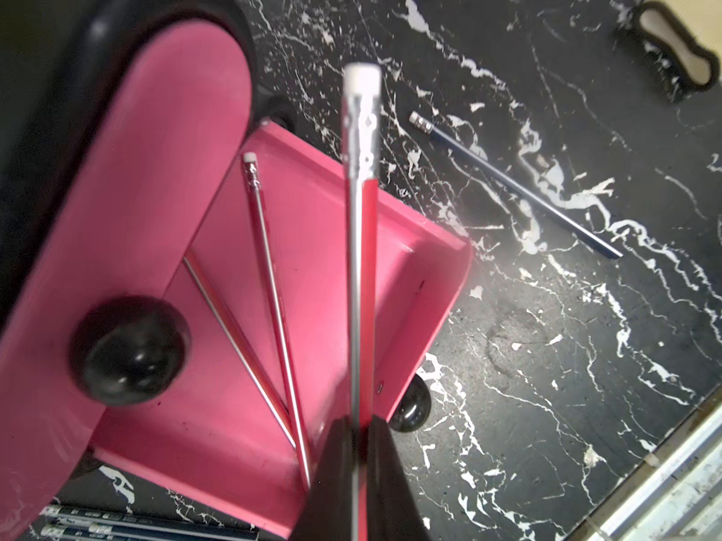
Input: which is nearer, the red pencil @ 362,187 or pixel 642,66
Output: the red pencil @ 362,187
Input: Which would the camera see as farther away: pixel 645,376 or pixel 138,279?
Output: pixel 645,376
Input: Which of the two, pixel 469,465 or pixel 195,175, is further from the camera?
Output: pixel 469,465
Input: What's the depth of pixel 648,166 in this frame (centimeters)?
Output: 22.7 centimetres
